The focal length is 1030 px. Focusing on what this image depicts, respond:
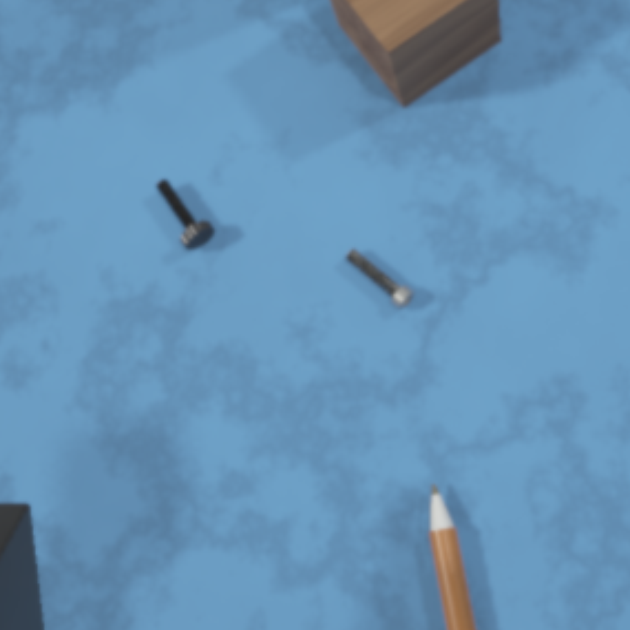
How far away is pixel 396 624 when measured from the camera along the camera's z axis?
0.388m

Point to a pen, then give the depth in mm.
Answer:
(460, 624), 373 mm

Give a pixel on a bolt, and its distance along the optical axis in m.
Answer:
[381, 279], 0.412 m

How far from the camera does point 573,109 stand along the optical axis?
0.419 meters

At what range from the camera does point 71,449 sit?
42.9 cm

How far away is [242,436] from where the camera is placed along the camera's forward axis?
1.364ft

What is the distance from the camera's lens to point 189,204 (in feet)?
1.457

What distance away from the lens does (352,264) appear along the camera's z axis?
0.420 m

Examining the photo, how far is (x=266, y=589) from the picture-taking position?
0.400 metres

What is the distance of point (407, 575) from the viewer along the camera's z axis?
0.391 m
